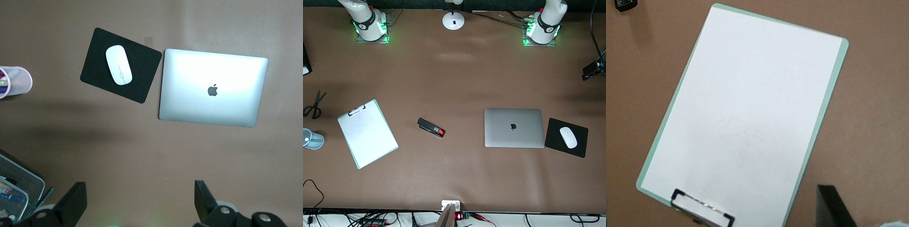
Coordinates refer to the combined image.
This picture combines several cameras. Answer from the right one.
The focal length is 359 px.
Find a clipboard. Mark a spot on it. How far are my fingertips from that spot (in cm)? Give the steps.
Where the fingertips would meet: pixel (714, 192), depth ≈ 16.4 cm
Clipboard: pixel (749, 121), depth ≈ 50.6 cm
Forward = object depth − fingertip depth = 50.6 − 16.4 = 34.2 cm
Right of the fingertips ≈ 2.8 cm
Down from the fingertips ≈ 2.3 cm
Total distance = √(forward² + right² + down²) = √(34.2² + 2.8² + 2.3²) = 34.4 cm
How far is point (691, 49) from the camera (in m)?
0.57
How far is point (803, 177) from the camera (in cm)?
46.7
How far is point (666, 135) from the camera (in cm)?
53.6
